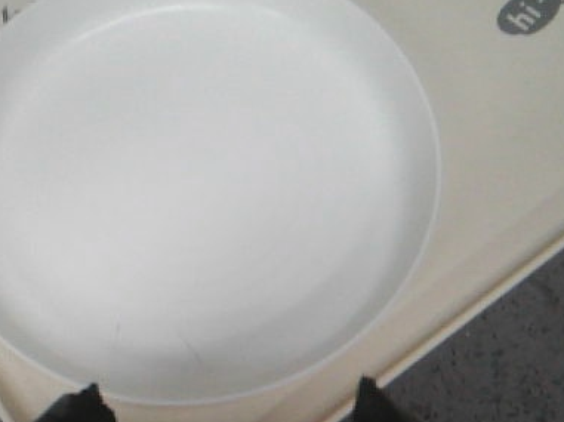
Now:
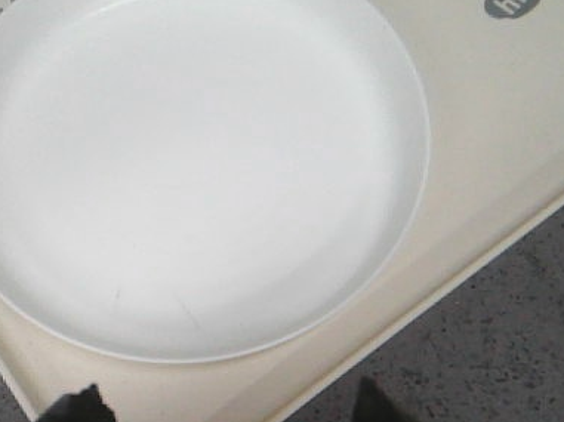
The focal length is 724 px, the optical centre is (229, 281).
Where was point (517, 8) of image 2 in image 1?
[531, 23]
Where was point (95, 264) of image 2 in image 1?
[93, 295]
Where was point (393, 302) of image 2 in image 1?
[400, 334]
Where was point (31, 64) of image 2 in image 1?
[26, 85]
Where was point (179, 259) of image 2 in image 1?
[180, 290]
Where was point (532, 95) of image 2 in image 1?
[543, 114]
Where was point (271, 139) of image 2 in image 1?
[274, 163]
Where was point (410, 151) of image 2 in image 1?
[418, 176]
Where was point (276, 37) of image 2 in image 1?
[278, 54]
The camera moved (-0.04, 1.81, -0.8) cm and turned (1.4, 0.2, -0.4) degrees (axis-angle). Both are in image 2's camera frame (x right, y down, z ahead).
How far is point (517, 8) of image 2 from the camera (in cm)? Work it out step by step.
Match in image 1: (531, 23)
Lens distortion: small
Without the rotation = (531, 23) rotated by (-1.4, -0.2, 0.4) degrees = (527, 45)
Parallax in y = 45 - 8 = 37 px
Pixels from centre = 45 - 281 = -236 px
Depth = (focal length * move down - pixels from centre * move ahead) / parallax = (724 * 1.81 - (-236) * (-0.8)) / 37 = (1310.44 - 188.8) / 37 = 1121.64 / 37 = 30.3 cm
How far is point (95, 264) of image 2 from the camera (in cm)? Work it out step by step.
Match in image 1: (93, 295)
Lens distortion: small
Without the rotation = (93, 295) rotated by (-1.4, -0.2, 0.4) degrees = (90, 312)
Parallax in y = 312 - 264 = 48 px
Pixels from centre = 312 - 281 = 31 px
Depth = (focal length * move down - pixels from centre * move ahead) / parallax = (724 * 1.81 - 31 * (-0.8)) / 48 = (1310.44 - (-24.8)) / 48 = 1335.24 / 48 = 27.8 cm
